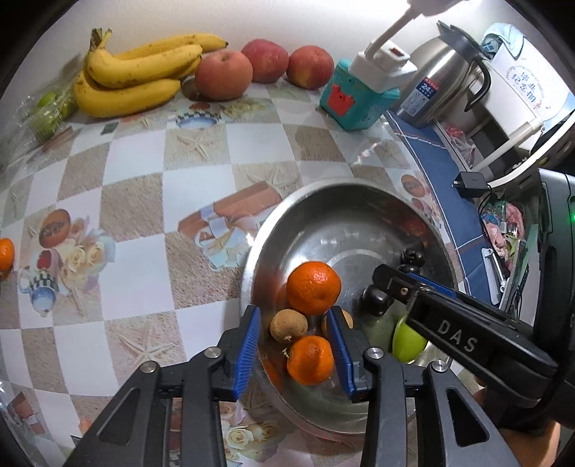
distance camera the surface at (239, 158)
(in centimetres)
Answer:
roughly 19.8 centimetres
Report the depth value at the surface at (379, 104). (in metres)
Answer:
roughly 0.222 metres
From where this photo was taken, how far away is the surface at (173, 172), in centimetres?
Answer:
roughly 17.2 centimetres
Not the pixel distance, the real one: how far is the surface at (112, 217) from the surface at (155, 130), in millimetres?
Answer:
roughly 108 millimetres
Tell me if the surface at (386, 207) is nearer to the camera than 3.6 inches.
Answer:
no
